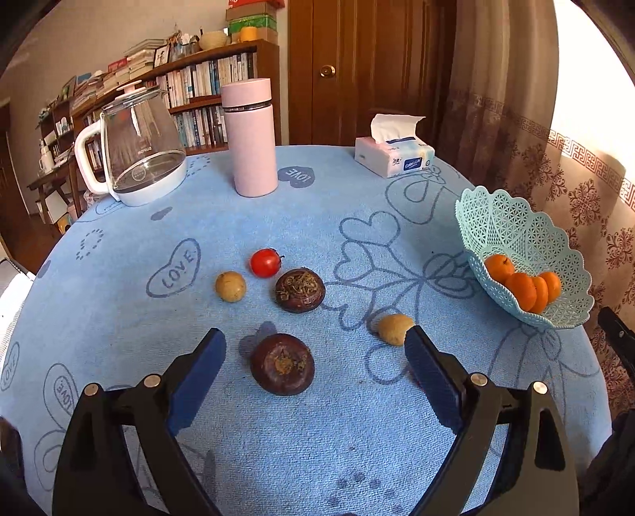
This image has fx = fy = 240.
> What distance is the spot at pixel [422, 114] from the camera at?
The camera is 0.997 metres from the spot at pixel [422, 114].
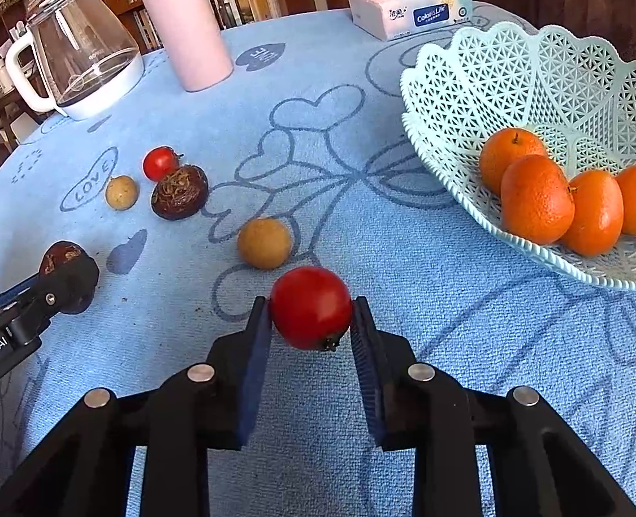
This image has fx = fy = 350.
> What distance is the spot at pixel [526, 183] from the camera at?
The camera is 0.122 metres from the spot at pixel [526, 183].
